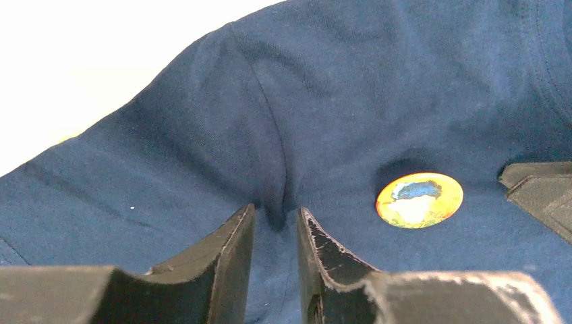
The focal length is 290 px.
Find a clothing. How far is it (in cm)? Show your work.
Pixel: (336, 96)
Edges: (30, 161), (523, 161)
Apparent span = 523 - 30 = 493 px
True span ≈ 25.5 cm
Distance from the camera = focal length × true span / apparent span = 290 × 25.5 / 493 = 15.0 cm
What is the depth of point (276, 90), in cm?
13.9
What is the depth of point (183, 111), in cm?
13.9
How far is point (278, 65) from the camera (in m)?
0.14
